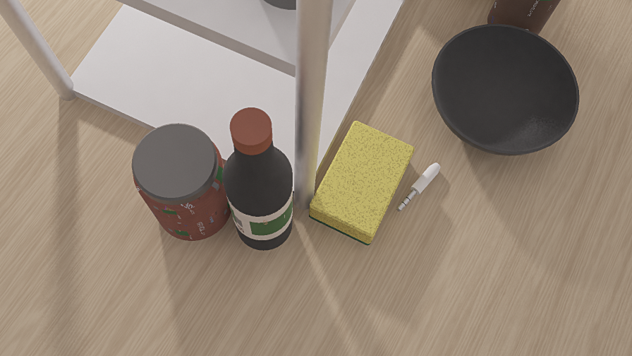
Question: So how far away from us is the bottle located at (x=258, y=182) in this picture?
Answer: 18.8 inches.

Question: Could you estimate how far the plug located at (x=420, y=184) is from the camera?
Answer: 25.6 inches.

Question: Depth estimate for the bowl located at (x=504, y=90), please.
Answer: 27.8 inches.

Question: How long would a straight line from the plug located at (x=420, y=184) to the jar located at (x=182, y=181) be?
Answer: 10.4 inches.

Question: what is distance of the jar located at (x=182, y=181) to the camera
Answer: 20.6 inches.

